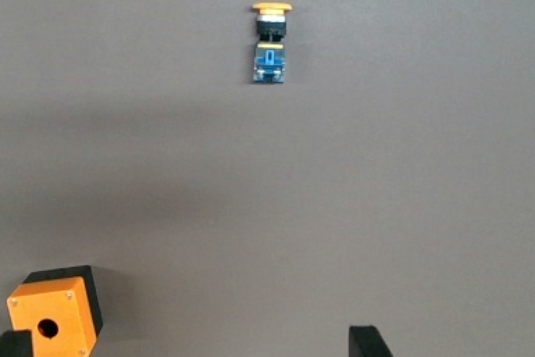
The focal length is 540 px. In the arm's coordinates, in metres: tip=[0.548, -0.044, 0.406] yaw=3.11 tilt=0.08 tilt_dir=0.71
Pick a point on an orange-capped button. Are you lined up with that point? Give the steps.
Orange-capped button: at (268, 42)
Where the gripper would land: (234, 135)
Gap right in the image ≈ 0.035 m
Gap up in the image ≈ 0.095 m
Image right, in the arm's axes = (cos(yaw), sin(yaw)) = (cos(3.11), sin(3.11)) = (-1.000, 0.032)
Image up, in the arm's axes = (-sin(yaw), cos(yaw)) = (-0.032, -1.000)
Move = gap right · image right + gap up · image up = 0.035 · (-1.000, 0.032) + 0.095 · (-0.032, -1.000) = (-0.038, -0.094) m
Goal = tip + move = (0.548, -0.044) + (-0.038, -0.094) = (0.510, -0.138) m
Length of the move = √((-0.038)² + (-0.094)²) = 0.101 m
Lined up (within 0.02 m)? 0.101 ≥ 0.02, so no
